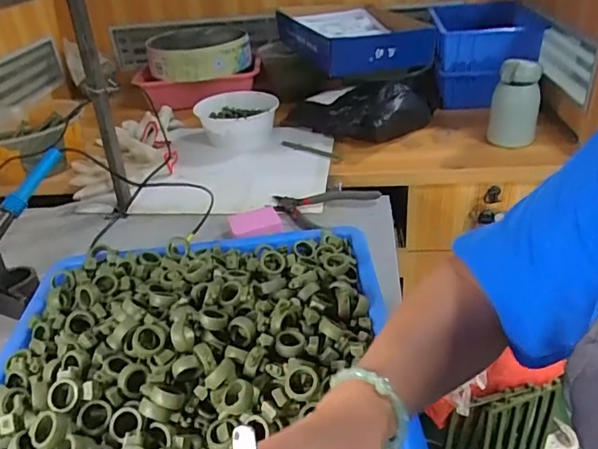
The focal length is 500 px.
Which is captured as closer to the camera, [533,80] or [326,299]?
[326,299]

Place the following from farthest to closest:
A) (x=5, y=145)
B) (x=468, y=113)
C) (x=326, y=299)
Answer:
(x=468, y=113), (x=5, y=145), (x=326, y=299)

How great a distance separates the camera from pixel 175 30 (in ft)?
4.962

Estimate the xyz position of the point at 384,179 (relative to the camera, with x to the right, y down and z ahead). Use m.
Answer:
(0.152, -0.081, 0.885)

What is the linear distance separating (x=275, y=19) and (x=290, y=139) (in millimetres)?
617

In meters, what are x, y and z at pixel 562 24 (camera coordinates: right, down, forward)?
(0.488, -0.370, 0.920)

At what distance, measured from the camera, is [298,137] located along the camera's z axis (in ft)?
3.448

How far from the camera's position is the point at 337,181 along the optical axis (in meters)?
0.884

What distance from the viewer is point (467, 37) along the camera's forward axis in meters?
1.012

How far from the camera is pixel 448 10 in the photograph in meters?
1.147

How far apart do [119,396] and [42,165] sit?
726 millimetres

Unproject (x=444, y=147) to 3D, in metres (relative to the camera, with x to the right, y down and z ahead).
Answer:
(0.274, -0.145, 0.936)

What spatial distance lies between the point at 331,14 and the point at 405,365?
3.863ft

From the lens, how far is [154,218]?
0.857 m

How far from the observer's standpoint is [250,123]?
97.9 cm

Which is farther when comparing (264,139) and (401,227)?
(264,139)

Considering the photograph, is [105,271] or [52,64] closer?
[105,271]

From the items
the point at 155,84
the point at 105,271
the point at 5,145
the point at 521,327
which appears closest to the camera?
the point at 521,327

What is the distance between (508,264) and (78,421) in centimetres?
35.0

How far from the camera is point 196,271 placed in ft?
1.717

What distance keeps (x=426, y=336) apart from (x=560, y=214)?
0.382ft

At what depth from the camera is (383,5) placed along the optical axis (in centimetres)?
125.4

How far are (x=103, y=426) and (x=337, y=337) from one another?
20.2 centimetres
